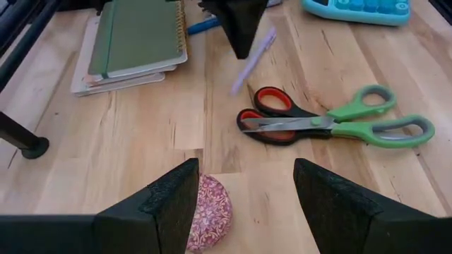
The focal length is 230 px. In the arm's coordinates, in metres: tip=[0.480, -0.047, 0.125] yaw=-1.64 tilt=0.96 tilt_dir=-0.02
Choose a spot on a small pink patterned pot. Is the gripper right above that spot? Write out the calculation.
Small pink patterned pot: at (212, 219)
Where the gripper would land: (248, 226)
Error right in the image ~ -0.028 m
Error up in the image ~ -0.003 m
Image right, in the arm's axes = (cos(yaw), sin(yaw)) = (cos(-1.64), sin(-1.64)) = (-0.069, -0.998)
Image up, in the arm's axes = (-sin(yaw), cos(yaw)) = (0.998, -0.069)
Move = error right * image right + error up * image up = -0.028 * (-0.069, -0.998) + (-0.003) * (0.998, -0.069) = (-0.001, 0.028) m
Goal = tip + move = (0.480, -0.047) + (-0.001, 0.028) = (0.479, -0.019) m
Length of the move = sqrt((-0.001)**2 + 0.028**2) = 0.028 m
Lined up (within 0.02 m)? 0.028 >= 0.02, so no
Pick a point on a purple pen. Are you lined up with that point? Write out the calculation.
Purple pen: at (270, 36)
Where the gripper would land: (248, 226)
Error right in the image ~ 0.048 m
Error up in the image ~ 0.270 m
Image right, in the arm's axes = (cos(yaw), sin(yaw)) = (cos(-1.64), sin(-1.64)) = (-0.069, -0.998)
Image up, in the arm's axes = (-sin(yaw), cos(yaw)) = (0.998, -0.069)
Move = error right * image right + error up * image up = 0.048 * (-0.069, -0.998) + 0.270 * (0.998, -0.069) = (0.266, -0.067) m
Goal = tip + move = (0.480, -0.047) + (0.266, -0.067) = (0.746, -0.114) m
Length of the move = sqrt(0.266**2 + (-0.067)**2) = 0.274 m
Lined up (within 0.02 m)? 0.274 >= 0.02, so no
